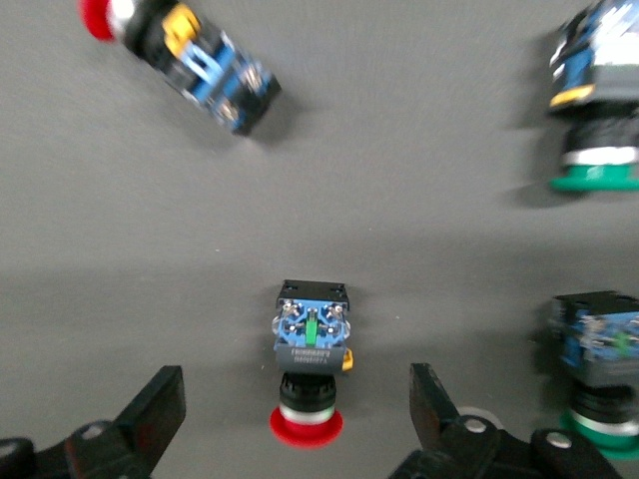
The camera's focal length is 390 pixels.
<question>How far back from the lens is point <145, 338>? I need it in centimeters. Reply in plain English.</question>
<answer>Roughly 21.4 cm.</answer>
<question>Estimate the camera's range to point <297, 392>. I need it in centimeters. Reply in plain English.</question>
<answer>Roughly 17.7 cm.</answer>
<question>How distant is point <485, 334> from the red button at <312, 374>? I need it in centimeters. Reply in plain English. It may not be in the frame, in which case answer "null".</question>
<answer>Close to 10.2 cm.</answer>
